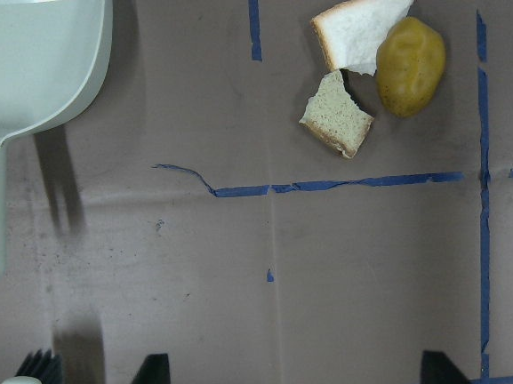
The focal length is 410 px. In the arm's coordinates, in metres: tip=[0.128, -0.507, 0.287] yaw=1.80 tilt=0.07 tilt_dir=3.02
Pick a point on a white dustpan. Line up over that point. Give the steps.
White dustpan: at (43, 51)
Where the gripper would land: (268, 254)
Offset right in the picture ≈ -0.229 m
Offset up in the picture ≈ 0.220 m
Picture right, in the arm's axes = (cos(yaw), sin(yaw)) = (cos(1.80), sin(1.80)) = (-0.227, 0.974)
Picture up, in the arm's axes = (-sin(yaw), cos(yaw)) = (-0.974, -0.227)
Move = offset right * picture right + offset up * picture up = -0.229 * (-0.227, 0.974) + 0.220 * (-0.974, -0.227) = (-0.162, -0.273) m
New position = tip + move = (0.128, -0.507) + (-0.162, -0.273) = (-0.034, -0.780) m
Distance to move = sqrt((-0.162)^2 + (-0.273)^2) = 0.317 m
Already lined up (within 0.02 m)? 0.317 >= 0.02, so no
